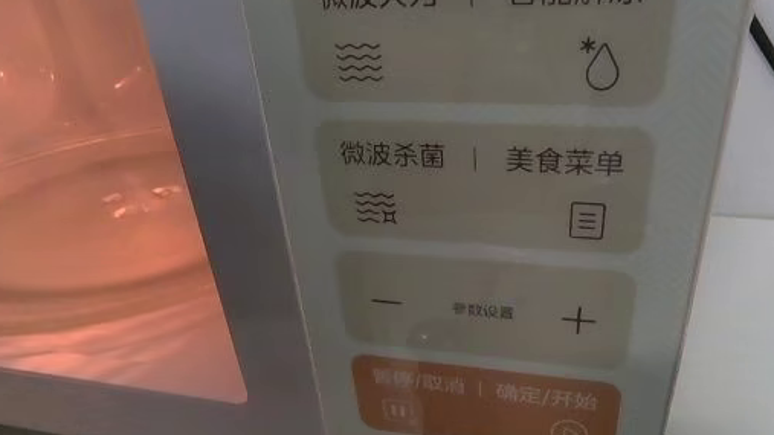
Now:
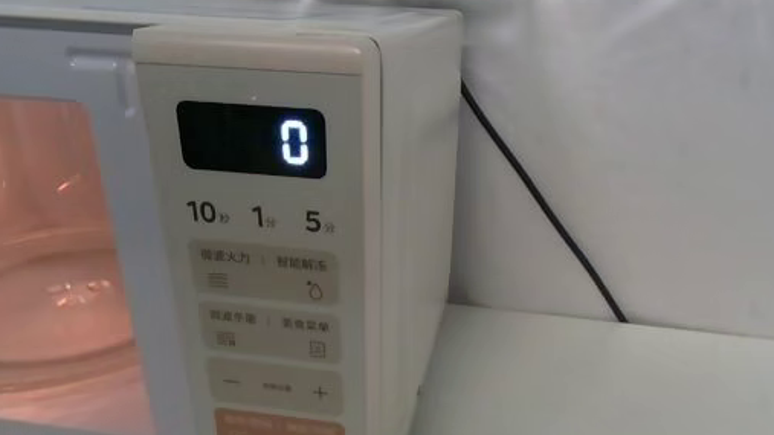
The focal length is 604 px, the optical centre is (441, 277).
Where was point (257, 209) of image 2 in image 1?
out of view
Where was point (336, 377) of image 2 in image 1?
[623, 284]
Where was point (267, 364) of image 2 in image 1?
[466, 261]
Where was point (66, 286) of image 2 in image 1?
[125, 192]
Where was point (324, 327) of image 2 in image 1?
[612, 163]
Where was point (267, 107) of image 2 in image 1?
out of view
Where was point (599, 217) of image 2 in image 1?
out of view
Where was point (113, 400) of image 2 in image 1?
[186, 342]
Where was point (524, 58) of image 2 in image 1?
out of view
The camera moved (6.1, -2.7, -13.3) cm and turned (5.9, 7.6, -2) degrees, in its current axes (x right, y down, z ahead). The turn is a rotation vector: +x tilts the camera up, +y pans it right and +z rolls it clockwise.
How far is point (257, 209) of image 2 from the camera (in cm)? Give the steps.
Match in image 1: out of view, so can't triangulate
Estimated depth ≈ 21.8 cm
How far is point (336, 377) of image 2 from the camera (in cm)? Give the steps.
Match in image 1: (623, 284)
Lens distortion: small
Without the rotation = (623, 284) rotated by (-5.9, -7.6, 2) degrees = (538, 350)
Shift in x = 538 - 336 = 202 px
Pixels from centre = 538 - 441 = 97 px
Depth = (focal length · move right - pixels from centre · move ahead) / shift = (604 · 6.1 - 97 · (-13.3)) / 202 = (3684.4 - (-1290.1)) / 202 = 4974.5 / 202 = 24.6 cm
